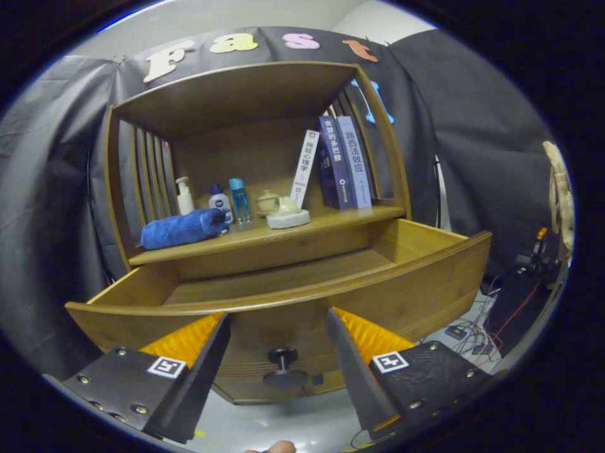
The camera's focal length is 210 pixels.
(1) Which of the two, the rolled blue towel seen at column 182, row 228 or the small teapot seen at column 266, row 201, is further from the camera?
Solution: the small teapot
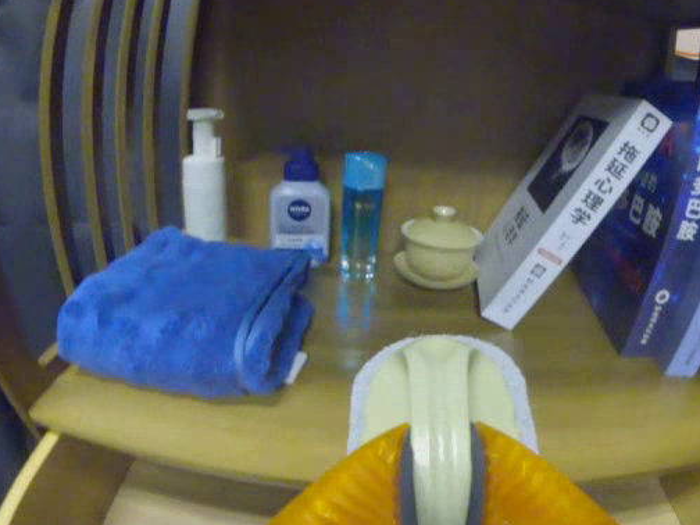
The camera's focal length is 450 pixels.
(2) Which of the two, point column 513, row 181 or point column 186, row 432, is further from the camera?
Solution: point column 513, row 181
